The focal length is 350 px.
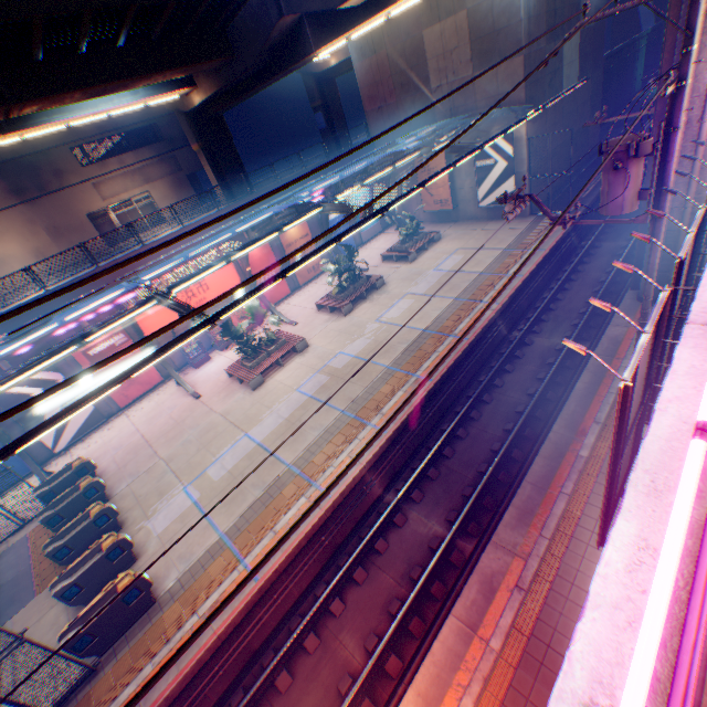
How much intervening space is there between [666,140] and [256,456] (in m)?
15.1

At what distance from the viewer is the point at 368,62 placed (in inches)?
1003

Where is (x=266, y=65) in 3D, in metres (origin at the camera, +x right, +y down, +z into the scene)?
(-4.96, -16.47, 20.23)

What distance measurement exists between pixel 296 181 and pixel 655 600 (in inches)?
163

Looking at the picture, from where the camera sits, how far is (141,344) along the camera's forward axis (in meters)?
2.30

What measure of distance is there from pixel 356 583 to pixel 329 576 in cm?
89

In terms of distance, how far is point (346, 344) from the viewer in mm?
18625

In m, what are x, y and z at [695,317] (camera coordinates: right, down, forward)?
(4.29, -0.45, 4.44)

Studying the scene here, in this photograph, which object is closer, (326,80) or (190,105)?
(190,105)

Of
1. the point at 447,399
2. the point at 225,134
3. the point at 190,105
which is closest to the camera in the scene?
the point at 447,399

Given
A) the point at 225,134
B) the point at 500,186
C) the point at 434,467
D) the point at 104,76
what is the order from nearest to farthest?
the point at 434,467 < the point at 104,76 < the point at 500,186 < the point at 225,134

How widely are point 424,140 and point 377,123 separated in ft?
18.3

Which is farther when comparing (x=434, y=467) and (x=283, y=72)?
(x=283, y=72)

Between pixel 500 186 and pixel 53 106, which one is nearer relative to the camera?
pixel 53 106

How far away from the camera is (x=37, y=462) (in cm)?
1664

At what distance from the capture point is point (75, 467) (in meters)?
15.1

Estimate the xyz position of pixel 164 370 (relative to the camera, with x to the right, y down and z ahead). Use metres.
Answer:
(-11.40, 1.03, 21.27)

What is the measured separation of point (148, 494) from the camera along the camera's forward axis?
14156 mm

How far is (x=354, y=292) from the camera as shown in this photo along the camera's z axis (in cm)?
2205

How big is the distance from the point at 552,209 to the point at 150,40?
992 inches

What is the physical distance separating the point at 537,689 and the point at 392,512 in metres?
5.49

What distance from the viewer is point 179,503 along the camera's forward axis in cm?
1326

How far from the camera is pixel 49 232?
104 ft
